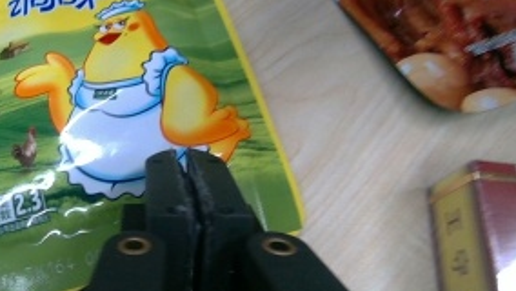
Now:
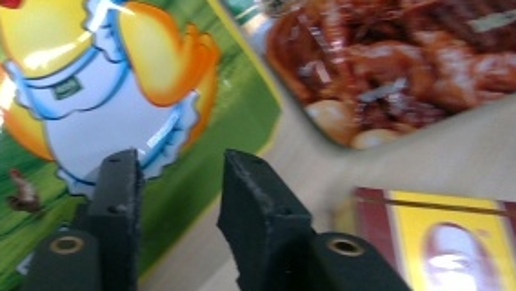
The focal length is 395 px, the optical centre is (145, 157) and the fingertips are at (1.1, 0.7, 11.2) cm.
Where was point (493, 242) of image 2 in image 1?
out of view
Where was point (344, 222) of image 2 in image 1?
[450, 205]
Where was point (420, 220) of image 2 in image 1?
out of view
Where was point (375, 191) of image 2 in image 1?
[504, 167]
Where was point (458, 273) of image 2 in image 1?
out of view
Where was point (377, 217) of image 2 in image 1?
[505, 198]
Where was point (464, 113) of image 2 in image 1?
out of view
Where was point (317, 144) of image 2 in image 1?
[409, 108]
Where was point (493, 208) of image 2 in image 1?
out of view
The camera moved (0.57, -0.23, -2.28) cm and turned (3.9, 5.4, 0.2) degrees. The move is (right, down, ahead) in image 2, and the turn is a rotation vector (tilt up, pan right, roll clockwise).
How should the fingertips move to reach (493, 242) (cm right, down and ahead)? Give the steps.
Same point in image 1: out of view, so can't triangulate
Depth by eye ~ 12.6 cm
Right of the camera = (x - centre x) * depth / focal length = (493 - 145) * 12.6 / 395 = 11.1 cm
Down from the camera = (y - centre y) * depth / focal length = (242 - 157) * 12.6 / 395 = 2.7 cm
From the fingertips = (right, down, depth) - fingertips = (11.1, 2.7, 12.6) - (1.1, 0.7, 11.2) = (10.0, 2.0, 1.4) cm
Between the fingers? no
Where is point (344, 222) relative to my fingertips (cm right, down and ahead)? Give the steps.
Same point in image 1: (450, 205)
Lens distortion: small
Without the rotation = (450, 205) rotated by (-3.9, -5.4, -0.2) degrees = (397, 228)
Disparity in x = 397 - 344 = 53 px
Pixels from centre = 397 - 145 = 252 px
Depth = (focal length * move right - pixels from centre * move ahead) / disparity = (395 * 0.57 - 252 * (-2.28)) / 53 = (225.15 - (-574.56)) / 53 = 799.71 / 53 = 15.1 cm
Right of the camera = (x - centre x) * depth / focal length = (344 - 145) * 15.1 / 395 = 7.6 cm
Down from the camera = (y - centre y) * depth / focal length = (222 - 157) * 15.1 / 395 = 2.5 cm
From the fingertips = (right, down, depth) - fingertips = (7.6, 2.5, 15.1) - (1.1, 0.7, 11.2) = (6.5, 1.8, 3.9) cm
Between the fingers? no
